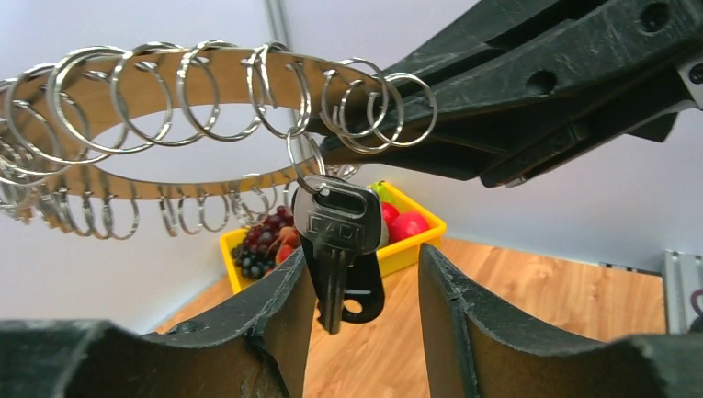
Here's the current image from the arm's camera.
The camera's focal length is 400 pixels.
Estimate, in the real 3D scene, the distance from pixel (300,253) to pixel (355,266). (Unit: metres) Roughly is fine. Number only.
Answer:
0.02
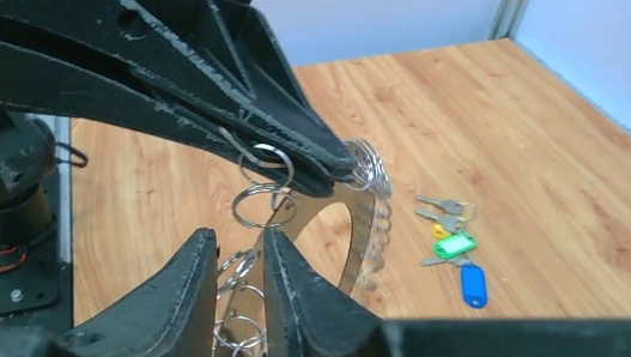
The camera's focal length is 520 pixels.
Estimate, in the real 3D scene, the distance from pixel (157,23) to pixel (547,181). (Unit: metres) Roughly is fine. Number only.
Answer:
0.59
